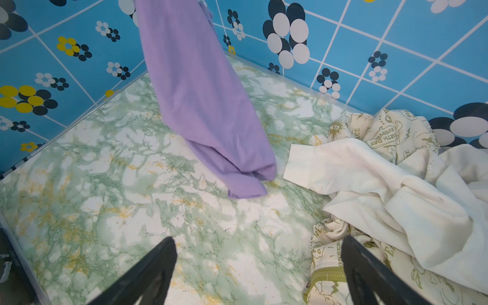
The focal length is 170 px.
the white cloth seen at (431, 219) left or right of hand	right
the lavender cloth seen at (224, 150) lateral position vs fingertips (millimetres)	55 to the left
distance camera to the white cloth seen at (431, 219) (millimetres)	236
